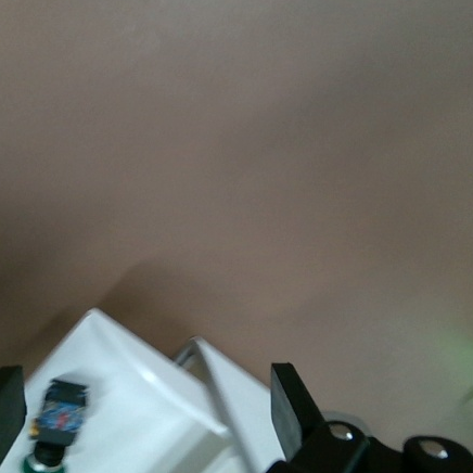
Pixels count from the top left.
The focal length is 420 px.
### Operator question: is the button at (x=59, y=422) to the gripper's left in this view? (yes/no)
Yes.

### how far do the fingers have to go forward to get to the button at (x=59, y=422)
18.8 cm.

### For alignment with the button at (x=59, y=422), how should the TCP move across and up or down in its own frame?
Left: 8.9 cm, then down: 14.3 cm.

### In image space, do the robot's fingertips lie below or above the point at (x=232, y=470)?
Above.

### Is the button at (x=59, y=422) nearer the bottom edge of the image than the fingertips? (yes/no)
Yes.

